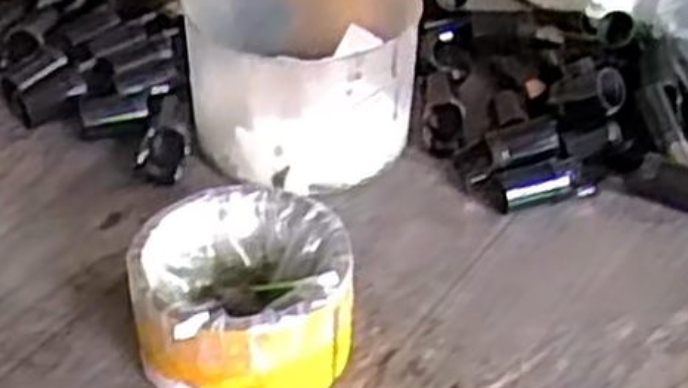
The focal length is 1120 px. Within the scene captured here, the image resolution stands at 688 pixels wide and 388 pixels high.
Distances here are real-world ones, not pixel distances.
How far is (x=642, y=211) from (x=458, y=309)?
11.7cm

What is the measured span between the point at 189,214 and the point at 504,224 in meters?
0.152

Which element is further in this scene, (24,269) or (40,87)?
(40,87)

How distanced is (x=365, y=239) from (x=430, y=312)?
0.177 ft

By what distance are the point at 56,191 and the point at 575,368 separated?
0.853 ft

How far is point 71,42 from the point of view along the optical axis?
0.621 metres

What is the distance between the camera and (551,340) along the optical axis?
46.9 cm

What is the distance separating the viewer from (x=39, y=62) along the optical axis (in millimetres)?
607

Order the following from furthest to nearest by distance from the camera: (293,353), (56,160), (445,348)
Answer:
(56,160), (445,348), (293,353)

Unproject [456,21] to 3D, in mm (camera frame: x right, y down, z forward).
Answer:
(63, -97, 629)

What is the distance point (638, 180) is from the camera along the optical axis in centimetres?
54.4

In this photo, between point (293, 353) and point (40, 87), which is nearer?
point (293, 353)

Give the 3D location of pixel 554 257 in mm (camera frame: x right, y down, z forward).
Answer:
(97, 29, 509)

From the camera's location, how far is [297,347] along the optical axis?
41.6 centimetres

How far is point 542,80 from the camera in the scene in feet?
1.951

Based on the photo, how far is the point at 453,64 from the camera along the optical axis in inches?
24.90

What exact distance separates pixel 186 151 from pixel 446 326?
16.5cm

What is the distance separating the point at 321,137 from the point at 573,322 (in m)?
0.149

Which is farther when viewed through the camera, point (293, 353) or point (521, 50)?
point (521, 50)

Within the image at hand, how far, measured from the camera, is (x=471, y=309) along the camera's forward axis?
18.94 inches

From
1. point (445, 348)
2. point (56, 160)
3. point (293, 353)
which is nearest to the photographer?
point (293, 353)

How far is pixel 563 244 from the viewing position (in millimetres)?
515

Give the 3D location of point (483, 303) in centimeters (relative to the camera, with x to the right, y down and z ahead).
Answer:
(6.1, 4.8, 48.4)
